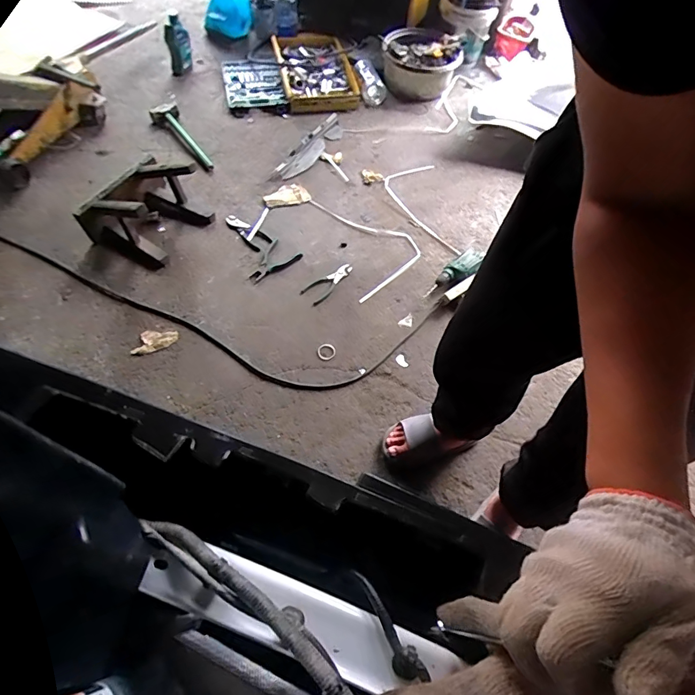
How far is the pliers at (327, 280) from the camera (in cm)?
138.9
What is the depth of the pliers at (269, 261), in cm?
144.9
